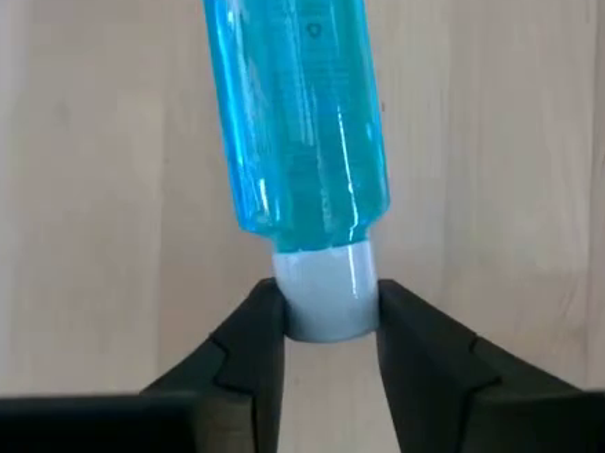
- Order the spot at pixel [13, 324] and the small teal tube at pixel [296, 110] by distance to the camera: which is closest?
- the small teal tube at pixel [296, 110]
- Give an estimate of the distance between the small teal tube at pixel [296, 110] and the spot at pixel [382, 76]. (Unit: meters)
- 0.070 m
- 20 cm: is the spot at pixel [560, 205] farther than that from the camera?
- no
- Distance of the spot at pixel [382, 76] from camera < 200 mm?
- yes
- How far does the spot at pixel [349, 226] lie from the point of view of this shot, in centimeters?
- 9.0 cm
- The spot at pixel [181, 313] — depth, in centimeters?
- 14.5 cm
